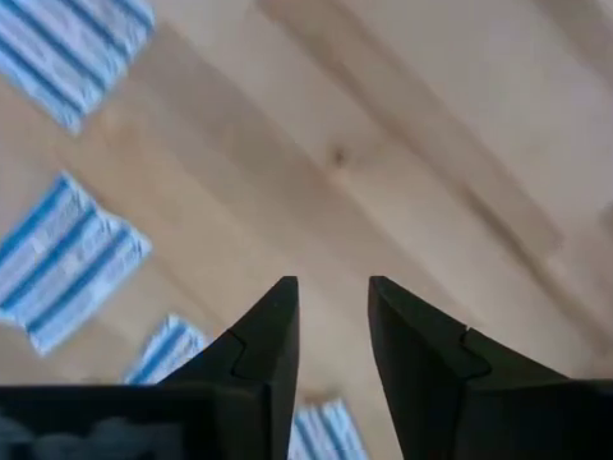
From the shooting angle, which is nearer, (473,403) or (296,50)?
(473,403)

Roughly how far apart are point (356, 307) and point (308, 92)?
0.108m

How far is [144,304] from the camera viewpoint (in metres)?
0.213

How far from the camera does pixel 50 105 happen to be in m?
0.182

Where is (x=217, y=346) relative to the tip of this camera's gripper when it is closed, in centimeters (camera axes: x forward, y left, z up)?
(-4.0, 2.5, -0.1)

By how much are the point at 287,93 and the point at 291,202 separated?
49mm

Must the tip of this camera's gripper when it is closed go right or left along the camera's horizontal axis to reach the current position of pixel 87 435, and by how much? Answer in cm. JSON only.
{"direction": "left", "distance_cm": 2.9}

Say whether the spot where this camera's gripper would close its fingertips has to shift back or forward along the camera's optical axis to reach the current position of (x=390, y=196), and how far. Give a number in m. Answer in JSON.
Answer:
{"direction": "forward", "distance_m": 0.088}

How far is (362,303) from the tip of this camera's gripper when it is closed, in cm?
10.8

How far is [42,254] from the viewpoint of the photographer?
20.4 centimetres

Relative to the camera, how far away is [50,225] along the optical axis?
200 mm

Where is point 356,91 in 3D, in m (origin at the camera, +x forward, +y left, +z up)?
(0.183, -0.022, 0.061)

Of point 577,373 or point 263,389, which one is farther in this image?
point 577,373

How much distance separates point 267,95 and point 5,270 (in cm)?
15.6

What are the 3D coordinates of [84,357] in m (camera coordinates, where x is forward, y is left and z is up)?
(0.225, 0.121, -0.069)

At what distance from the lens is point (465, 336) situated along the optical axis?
76 millimetres

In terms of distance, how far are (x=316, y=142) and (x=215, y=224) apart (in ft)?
0.205

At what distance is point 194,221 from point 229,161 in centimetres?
3.5

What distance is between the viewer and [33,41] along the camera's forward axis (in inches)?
6.86

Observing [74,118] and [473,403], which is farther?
[74,118]

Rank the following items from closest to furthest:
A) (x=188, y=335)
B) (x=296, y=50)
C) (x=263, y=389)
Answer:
(x=263, y=389) < (x=296, y=50) < (x=188, y=335)

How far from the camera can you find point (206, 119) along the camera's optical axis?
18.5 cm

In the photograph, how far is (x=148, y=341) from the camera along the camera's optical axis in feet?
0.719

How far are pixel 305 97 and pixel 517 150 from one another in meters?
0.101

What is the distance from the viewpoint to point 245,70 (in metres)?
0.179

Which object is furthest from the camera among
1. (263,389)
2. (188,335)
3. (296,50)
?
(188,335)

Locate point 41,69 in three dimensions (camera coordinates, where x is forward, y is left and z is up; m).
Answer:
(0.177, 0.114, 0.069)
